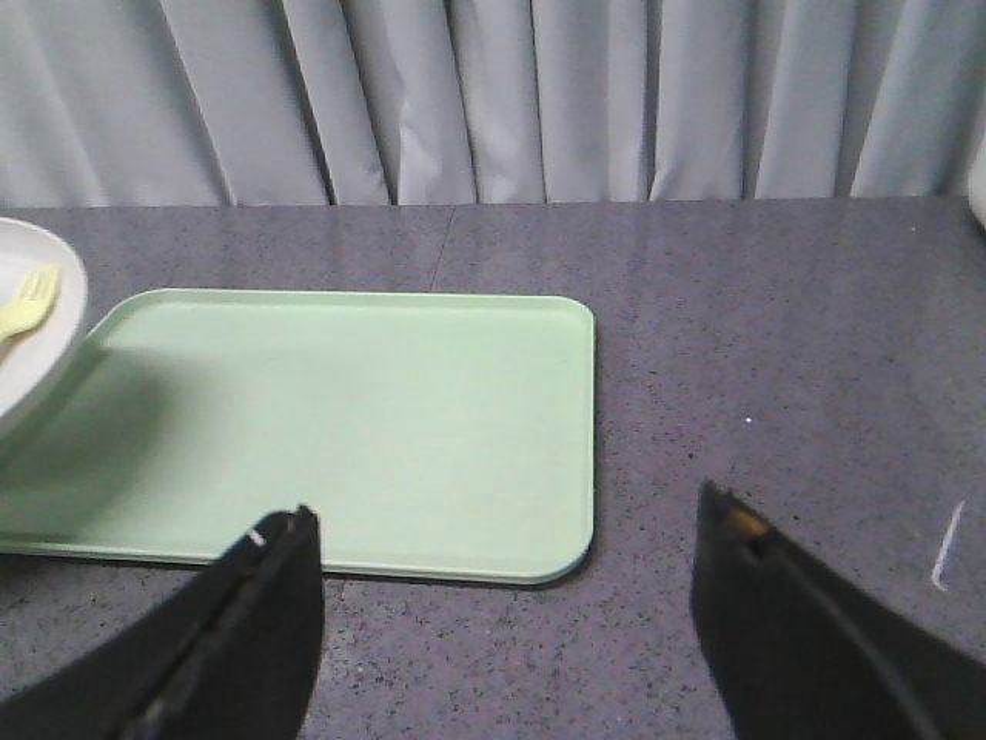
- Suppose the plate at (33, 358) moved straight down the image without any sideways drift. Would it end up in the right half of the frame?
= no
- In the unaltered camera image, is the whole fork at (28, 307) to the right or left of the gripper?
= left
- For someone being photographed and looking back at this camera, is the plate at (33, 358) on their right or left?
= right
